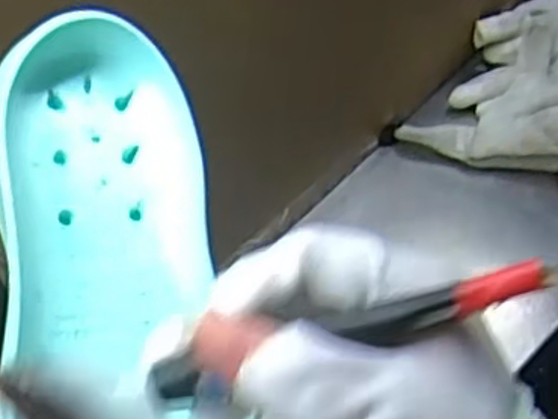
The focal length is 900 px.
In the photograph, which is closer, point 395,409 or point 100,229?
point 395,409

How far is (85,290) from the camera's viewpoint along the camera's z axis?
0.330 meters

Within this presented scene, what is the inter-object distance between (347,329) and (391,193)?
470 mm

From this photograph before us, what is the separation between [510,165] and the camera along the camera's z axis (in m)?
0.713

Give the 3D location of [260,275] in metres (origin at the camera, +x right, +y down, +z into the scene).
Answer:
(-0.006, 0.020, 0.270)

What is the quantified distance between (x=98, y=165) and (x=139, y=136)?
20mm

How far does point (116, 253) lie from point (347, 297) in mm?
105

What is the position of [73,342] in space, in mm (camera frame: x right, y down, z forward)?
(-73, 48, 324)

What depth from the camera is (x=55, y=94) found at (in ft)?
1.148

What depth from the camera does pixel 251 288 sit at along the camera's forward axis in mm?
268

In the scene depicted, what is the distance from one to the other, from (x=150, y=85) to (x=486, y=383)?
17.8 centimetres

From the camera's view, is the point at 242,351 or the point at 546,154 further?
the point at 546,154

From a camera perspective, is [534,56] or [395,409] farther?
[534,56]

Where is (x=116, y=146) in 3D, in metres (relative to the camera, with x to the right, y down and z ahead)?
(-0.062, -0.024, 0.353)

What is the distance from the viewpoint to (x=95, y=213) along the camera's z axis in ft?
1.117

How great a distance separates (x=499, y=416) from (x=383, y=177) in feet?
1.628

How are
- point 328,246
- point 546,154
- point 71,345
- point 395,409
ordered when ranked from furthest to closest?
point 546,154, point 71,345, point 328,246, point 395,409

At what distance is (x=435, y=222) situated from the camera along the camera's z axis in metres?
0.707

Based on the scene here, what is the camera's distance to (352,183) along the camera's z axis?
0.745 meters

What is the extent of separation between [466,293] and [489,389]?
3.0cm

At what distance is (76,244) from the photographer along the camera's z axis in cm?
33.4

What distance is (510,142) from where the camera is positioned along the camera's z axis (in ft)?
2.316

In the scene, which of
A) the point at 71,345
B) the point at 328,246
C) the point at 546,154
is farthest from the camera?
the point at 546,154
